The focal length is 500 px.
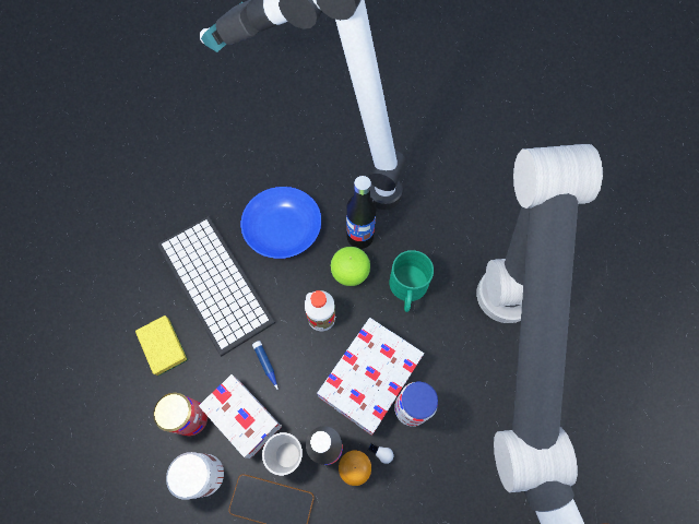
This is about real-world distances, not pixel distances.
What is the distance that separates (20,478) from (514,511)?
36.49 inches

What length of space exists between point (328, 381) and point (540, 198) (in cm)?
50.0

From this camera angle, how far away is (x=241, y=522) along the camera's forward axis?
91.8 centimetres

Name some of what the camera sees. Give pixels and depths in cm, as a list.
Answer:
- bottle [320,310]: 96.0 cm
- can [179,415]: 87.3 cm
- mug [411,275]: 110.0 cm

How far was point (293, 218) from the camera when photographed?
1153 mm

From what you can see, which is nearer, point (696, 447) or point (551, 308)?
point (551, 308)

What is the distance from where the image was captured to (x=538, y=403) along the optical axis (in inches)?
30.96

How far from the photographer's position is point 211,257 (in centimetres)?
110.3

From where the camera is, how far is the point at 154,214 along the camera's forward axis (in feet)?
3.814

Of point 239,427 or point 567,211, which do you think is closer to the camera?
point 567,211

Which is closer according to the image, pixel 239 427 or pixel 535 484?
pixel 535 484

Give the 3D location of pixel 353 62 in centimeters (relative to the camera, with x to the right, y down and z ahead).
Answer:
(0.6, -31.9, 80.4)

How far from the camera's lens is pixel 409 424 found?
3.116 feet

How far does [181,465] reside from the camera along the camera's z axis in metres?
0.853

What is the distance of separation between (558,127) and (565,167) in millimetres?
579

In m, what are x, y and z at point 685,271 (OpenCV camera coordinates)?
(0.741, 0.020, 1.108)

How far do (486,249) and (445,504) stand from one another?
534 millimetres

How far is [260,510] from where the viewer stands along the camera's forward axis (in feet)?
3.012
